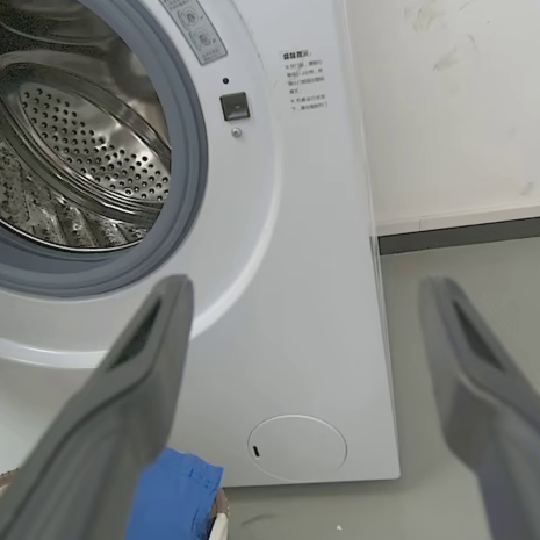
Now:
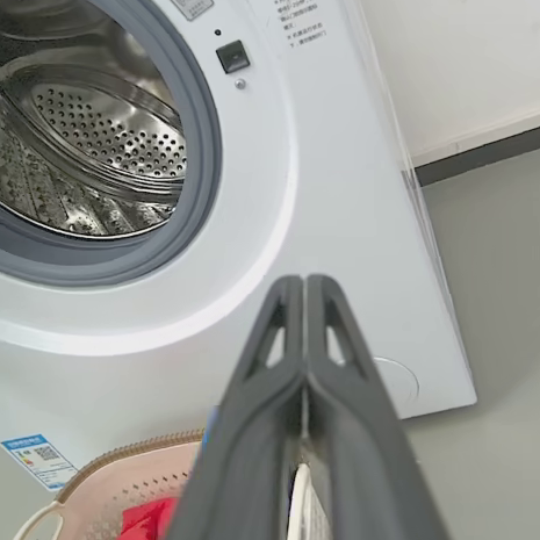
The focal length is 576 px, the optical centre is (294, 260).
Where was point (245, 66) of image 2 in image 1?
[245, 117]
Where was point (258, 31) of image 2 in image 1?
[264, 89]
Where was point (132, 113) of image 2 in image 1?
[116, 129]
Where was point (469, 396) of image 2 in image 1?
[394, 471]
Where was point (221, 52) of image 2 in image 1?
[224, 100]
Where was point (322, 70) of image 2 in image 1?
[316, 136]
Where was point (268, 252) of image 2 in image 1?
[232, 293]
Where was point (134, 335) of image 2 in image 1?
[75, 351]
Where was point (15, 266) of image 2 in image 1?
out of view
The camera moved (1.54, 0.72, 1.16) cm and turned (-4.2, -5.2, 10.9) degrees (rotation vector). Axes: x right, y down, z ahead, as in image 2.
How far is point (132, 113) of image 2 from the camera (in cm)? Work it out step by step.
Match in image 1: (116, 129)
Lens distortion: small
With the camera's turn undone = (116, 129) rotated by (4.2, 5.2, -10.9) degrees = (144, 119)
Parallax in x = 144 - 132 = 12 px
Pixels from centre = 144 - 294 = -150 px
Depth = (focal length * move right - pixels from centre * move ahead) / parallax = (576 * 1.54 - (-150) * 1.16) / 12 = (887.04 - (-174)) / 12 = 1061.04 / 12 = 88.4 cm
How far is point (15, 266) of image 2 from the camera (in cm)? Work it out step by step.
Match in image 1: out of view, so can't triangulate
Estimated depth ~ 61.3 cm
